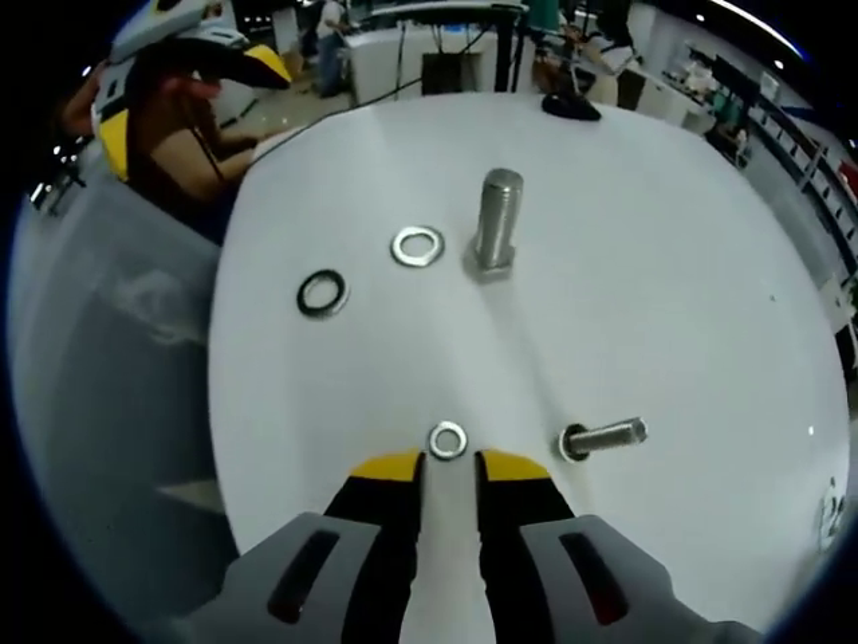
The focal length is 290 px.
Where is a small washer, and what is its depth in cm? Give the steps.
Location: (448, 439)
Opposite edges: (428, 441), (467, 441)
Size in pixels = 467 − 428 = 39 px
Actual size ≈ 1.9 cm
Distance from the camera = focal length × actual size ÷ size in pixels = 290 × 1.9 ÷ 39 = 14.1 cm
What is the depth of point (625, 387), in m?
0.138
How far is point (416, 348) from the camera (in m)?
0.152
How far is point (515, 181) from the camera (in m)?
0.114
